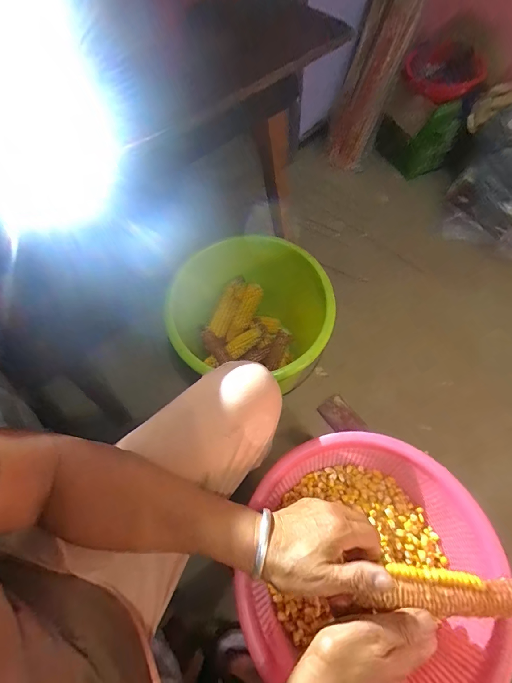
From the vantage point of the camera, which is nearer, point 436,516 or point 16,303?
point 436,516

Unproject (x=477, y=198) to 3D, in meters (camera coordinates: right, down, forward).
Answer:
(0.750, -0.482, 1.152)

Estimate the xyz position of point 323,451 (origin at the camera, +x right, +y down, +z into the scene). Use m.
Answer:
(0.086, 0.141, 0.435)

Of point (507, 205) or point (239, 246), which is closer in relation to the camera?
point (239, 246)

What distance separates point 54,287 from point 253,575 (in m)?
0.687

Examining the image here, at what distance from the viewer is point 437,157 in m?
1.294

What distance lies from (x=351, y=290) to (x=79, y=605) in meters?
0.982

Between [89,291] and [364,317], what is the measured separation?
2.522 ft

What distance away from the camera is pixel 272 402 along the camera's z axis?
16.65 inches

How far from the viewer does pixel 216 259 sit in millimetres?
796

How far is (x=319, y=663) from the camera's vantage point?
276 mm

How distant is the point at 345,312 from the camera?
103.5 cm

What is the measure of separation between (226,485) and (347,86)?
57.15 inches

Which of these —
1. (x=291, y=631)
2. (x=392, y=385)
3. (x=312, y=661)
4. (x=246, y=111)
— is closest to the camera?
(x=312, y=661)

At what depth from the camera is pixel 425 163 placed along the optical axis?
1304mm

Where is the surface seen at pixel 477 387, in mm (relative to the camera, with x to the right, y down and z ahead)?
(622, 128, 957)

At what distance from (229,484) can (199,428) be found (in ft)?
0.273

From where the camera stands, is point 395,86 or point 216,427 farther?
point 395,86

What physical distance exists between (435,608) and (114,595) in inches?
12.60

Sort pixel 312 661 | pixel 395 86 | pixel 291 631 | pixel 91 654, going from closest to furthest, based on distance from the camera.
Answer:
pixel 312 661
pixel 91 654
pixel 291 631
pixel 395 86

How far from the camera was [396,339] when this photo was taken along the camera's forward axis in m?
1.034

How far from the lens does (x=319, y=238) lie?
112.2cm

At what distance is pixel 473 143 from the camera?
122.3 cm
